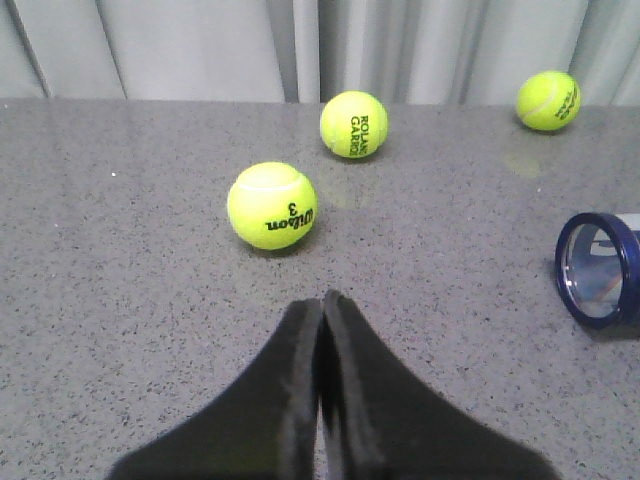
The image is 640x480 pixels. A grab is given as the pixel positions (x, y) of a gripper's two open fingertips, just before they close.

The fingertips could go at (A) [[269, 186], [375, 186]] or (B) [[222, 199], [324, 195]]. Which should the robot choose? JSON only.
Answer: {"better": "B", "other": "slips"}

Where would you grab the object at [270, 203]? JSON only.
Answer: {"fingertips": [[219, 214], [325, 207]]}

